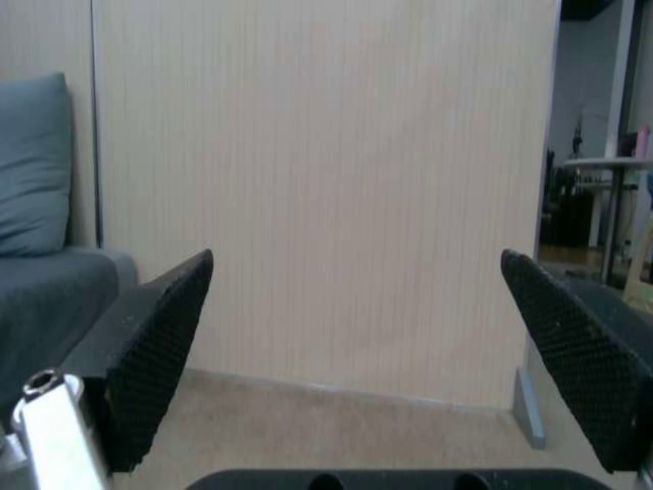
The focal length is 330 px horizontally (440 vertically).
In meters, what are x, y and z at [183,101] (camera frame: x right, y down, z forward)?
(-0.416, -0.313, 0.949)

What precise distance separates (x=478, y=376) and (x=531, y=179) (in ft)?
1.38

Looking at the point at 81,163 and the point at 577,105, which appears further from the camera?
the point at 577,105

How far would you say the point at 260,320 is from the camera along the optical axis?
100.7 centimetres

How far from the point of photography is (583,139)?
4593mm

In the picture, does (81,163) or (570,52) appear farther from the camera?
(570,52)

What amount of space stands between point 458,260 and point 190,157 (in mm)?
786

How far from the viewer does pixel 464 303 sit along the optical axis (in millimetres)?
899

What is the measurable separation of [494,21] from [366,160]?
1.274ft

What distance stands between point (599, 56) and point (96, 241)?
5.73m

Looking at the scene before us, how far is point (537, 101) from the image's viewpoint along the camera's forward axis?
0.80 meters

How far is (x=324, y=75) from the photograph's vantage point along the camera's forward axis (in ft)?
2.87

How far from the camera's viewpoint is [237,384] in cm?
99.5

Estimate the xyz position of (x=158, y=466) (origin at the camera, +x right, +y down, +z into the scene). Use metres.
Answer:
(-0.356, 0.344, 0.687)

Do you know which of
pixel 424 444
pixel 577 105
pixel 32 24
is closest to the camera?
pixel 424 444

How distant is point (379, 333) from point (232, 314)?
443 millimetres

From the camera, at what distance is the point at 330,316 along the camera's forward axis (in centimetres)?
97.0

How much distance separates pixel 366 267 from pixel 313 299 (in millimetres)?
169

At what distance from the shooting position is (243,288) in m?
1.00

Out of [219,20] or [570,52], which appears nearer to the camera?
[219,20]

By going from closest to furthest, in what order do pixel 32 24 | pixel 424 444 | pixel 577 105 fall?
pixel 424 444 → pixel 32 24 → pixel 577 105

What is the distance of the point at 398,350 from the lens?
3.119 ft

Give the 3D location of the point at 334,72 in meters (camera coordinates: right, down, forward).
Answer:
(0.015, -0.343, 0.870)
